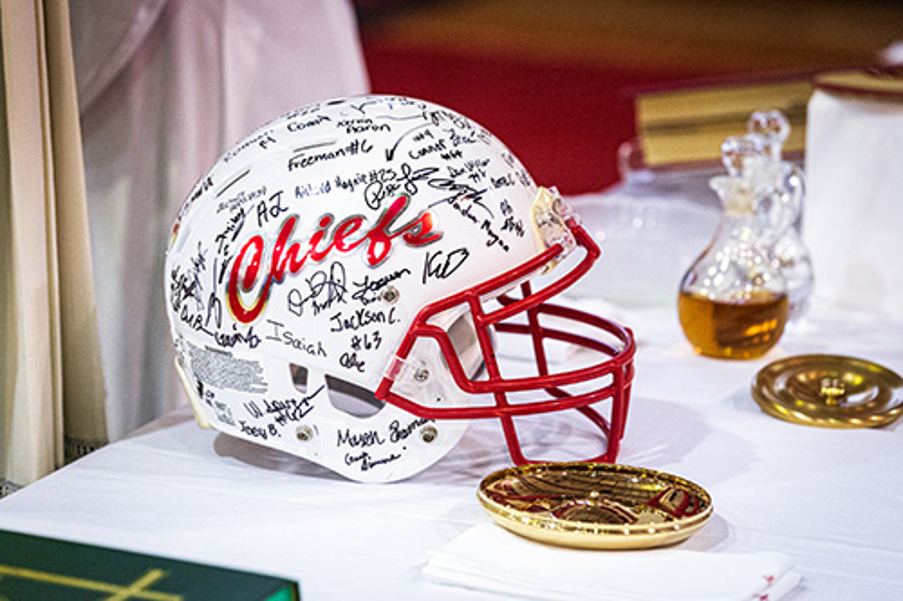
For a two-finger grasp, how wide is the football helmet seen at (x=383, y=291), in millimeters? Maybe 255 millimeters.
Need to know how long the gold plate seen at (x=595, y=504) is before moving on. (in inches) About 5.8 inches, I think.
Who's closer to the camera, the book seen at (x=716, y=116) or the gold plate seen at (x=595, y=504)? The gold plate, it seems.
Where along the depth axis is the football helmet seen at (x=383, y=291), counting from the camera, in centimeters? That's 114.9 centimeters.
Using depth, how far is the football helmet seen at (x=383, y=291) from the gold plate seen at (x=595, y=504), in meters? It comes to 0.196 meters.
